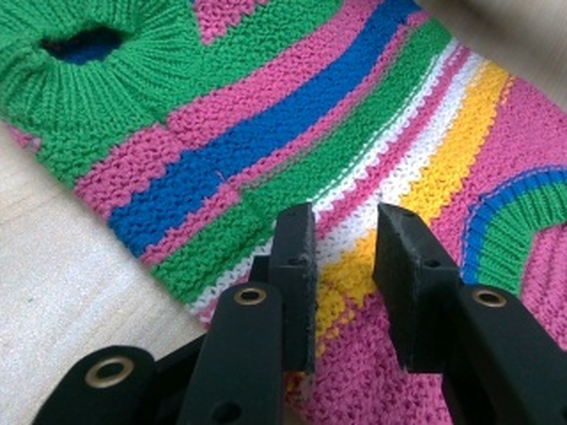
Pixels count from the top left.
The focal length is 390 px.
- distance camera point <126, 324>
Answer in cm.
- 10.2 cm
- Out of point <342, 340> and point <507, 140>, which is closer in?
- point <342, 340>
- what depth is point <48, 351> at
Answer in cm.
- 9.7 cm
